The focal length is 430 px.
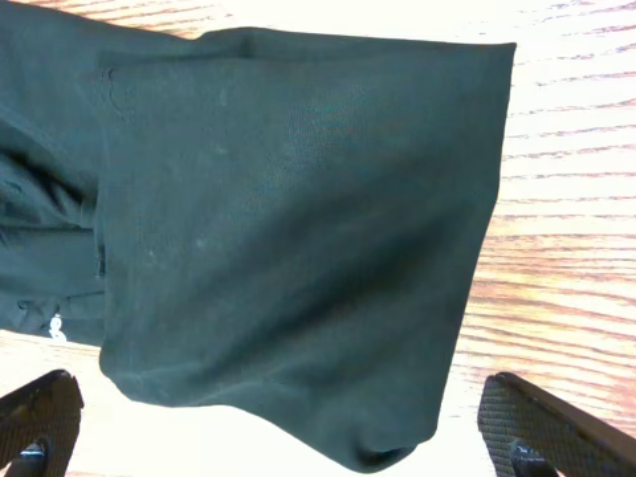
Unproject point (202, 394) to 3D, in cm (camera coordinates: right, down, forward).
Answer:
(-6.8, 9.1, 24.5)

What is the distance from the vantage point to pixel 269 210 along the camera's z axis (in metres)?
0.213

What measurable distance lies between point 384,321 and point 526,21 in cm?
14.7

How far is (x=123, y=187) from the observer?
0.226m

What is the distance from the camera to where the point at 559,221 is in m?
0.203

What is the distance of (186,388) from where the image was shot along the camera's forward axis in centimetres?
24.5

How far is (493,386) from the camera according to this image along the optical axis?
3.71 inches

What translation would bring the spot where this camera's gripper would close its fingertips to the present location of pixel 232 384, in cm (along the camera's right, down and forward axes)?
(-3.9, 4.8, 14.3)

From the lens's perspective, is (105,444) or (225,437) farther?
(105,444)

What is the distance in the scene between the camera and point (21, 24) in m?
0.218

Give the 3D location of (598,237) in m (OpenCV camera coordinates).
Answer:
(0.124, 0.000, 0.202)

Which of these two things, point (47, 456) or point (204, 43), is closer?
point (47, 456)

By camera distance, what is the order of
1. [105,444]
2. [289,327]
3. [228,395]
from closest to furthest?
1. [289,327]
2. [228,395]
3. [105,444]

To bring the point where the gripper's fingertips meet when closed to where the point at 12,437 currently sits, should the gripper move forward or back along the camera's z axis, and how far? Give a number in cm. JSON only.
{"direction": "back", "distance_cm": 2.7}

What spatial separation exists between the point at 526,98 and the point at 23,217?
0.272 meters

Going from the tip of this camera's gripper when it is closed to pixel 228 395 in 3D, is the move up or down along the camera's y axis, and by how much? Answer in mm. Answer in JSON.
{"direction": "down", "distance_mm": 58}

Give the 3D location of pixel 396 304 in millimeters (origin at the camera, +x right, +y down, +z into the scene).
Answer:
(39, 33, 219)

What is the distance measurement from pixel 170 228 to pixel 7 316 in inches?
5.66

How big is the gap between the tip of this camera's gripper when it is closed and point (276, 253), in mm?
129

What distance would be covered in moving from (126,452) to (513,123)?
0.320m

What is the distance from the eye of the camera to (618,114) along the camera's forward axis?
188 mm

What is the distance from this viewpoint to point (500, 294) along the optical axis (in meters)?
0.217

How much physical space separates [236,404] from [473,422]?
5.23 inches

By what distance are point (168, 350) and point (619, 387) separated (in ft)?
0.750

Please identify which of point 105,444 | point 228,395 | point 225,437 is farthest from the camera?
point 105,444

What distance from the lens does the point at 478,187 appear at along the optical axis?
0.205 m

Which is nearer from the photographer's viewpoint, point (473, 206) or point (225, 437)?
point (473, 206)
